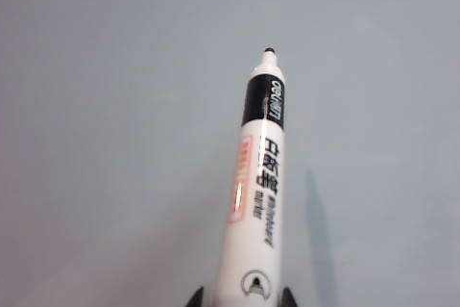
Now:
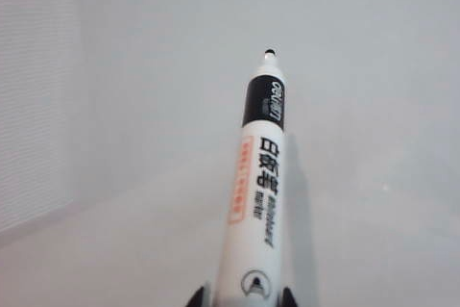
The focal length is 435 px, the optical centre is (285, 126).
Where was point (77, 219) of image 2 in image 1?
out of view
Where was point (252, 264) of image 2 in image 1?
moved
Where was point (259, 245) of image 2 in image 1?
moved
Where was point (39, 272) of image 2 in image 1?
out of view
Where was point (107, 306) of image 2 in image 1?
out of view
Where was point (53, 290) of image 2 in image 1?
out of view
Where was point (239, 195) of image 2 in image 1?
moved
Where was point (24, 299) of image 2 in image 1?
out of view
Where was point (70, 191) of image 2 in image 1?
out of view
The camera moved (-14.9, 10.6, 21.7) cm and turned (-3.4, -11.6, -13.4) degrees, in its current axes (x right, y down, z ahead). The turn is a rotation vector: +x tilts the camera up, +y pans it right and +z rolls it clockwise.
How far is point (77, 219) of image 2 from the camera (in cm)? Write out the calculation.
In image 1: out of view, so can't triangulate
Depth by eye: about 43.9 cm
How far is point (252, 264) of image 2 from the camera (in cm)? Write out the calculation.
In image 1: it moved, so can't triangulate
Depth by eye: about 9.9 cm
